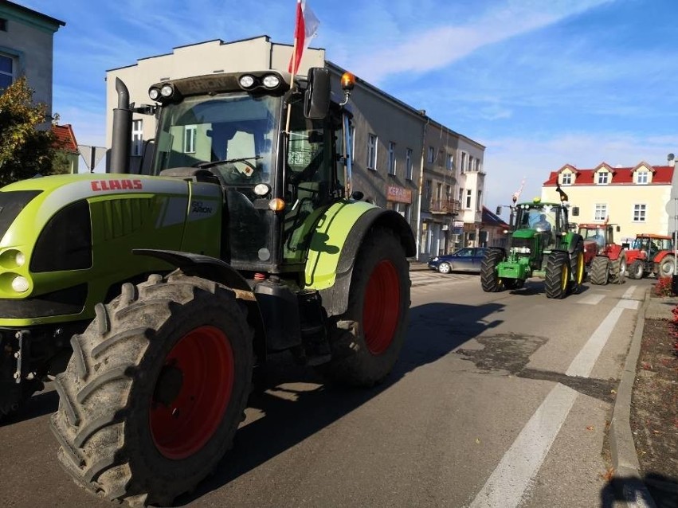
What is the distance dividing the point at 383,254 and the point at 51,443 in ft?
10.4

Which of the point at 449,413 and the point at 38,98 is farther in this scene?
the point at 38,98

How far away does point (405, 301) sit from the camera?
227 inches

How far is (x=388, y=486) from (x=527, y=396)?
250 centimetres

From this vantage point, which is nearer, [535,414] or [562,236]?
[535,414]

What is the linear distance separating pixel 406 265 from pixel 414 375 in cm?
122

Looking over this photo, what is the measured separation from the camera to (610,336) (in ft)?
28.6

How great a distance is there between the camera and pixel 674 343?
7.29 meters

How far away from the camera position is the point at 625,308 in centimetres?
1275

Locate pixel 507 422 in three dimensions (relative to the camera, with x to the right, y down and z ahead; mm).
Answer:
(1446, 1442, 4511)

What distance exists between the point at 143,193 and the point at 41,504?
185 cm

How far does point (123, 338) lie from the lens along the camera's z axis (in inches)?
100.0

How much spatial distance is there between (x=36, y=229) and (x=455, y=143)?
36.6 m

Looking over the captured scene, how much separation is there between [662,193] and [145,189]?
5719 cm

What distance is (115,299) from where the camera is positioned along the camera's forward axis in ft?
9.09

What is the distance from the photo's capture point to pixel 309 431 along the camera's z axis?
160 inches

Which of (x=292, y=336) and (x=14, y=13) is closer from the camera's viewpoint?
(x=292, y=336)

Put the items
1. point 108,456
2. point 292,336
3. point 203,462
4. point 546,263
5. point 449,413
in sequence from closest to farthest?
point 108,456
point 203,462
point 292,336
point 449,413
point 546,263

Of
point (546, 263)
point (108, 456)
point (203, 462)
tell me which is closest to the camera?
point (108, 456)

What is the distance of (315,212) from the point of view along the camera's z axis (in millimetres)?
4680

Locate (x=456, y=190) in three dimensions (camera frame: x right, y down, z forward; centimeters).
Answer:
(851, -458, 3802)

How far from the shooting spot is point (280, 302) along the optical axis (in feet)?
12.3

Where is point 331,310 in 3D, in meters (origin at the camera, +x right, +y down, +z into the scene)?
(-0.06, 0.46, 4.34)
